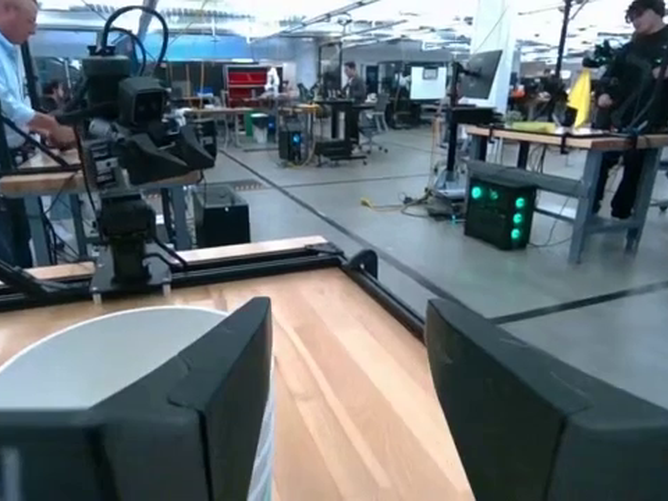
Query: Quick one: depth of the spot at (x=551, y=363)? Answer in m. Return JSON.
Result: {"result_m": 0.08}
Query: distance from camera to the spot at (x=505, y=103)? Answer in m. Return JSON.
Result: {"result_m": 3.56}
Query: Who's farther from the camera here, the spot at (x=166, y=368) or the spot at (x=316, y=167)? Return JSON.
Result: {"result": "spot at (x=316, y=167)"}
Query: Determine the distance from the spot at (x=571, y=114) to the spot at (x=316, y=167). Answer in m. Return JSON.
Result: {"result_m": 3.11}
Query: Camera-wise, the spot at (x=245, y=99) or the spot at (x=571, y=114), which is closer? Return JSON.
Result: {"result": "spot at (x=571, y=114)"}
